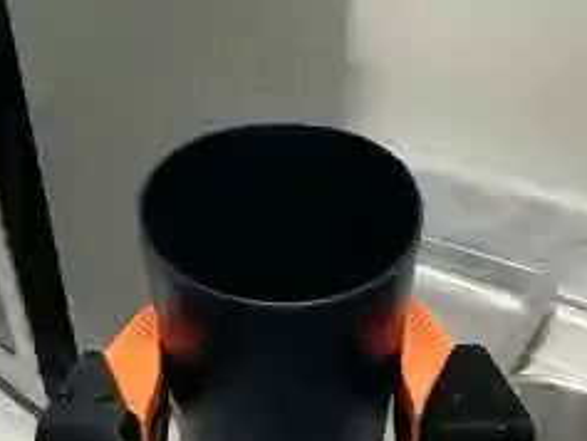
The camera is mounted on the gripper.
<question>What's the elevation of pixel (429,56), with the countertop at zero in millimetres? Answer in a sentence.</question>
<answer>Relative to the countertop, the height of pixel (429,56) is 185 millimetres.</answer>
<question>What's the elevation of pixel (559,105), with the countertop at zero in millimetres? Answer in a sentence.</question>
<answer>Relative to the countertop, the height of pixel (559,105) is 159 millimetres.</answer>
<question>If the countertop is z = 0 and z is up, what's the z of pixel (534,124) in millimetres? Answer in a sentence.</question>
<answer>Measured up from the countertop, pixel (534,124) is at 137 millimetres.</answer>
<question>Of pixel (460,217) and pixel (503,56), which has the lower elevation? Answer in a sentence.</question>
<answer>The one that's lower is pixel (460,217).</answer>
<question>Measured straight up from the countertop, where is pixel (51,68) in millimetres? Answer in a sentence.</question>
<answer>Pixel (51,68) is 252 millimetres above the countertop.</answer>
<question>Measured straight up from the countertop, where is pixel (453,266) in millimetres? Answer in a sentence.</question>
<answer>Measured up from the countertop, pixel (453,266) is at 0 millimetres.</answer>
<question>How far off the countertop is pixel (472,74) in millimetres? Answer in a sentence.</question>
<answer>Measured up from the countertop, pixel (472,74) is at 174 millimetres.</answer>
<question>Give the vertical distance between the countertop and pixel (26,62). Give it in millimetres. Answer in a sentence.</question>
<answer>Relative to the countertop, the height of pixel (26,62) is 258 millimetres.</answer>
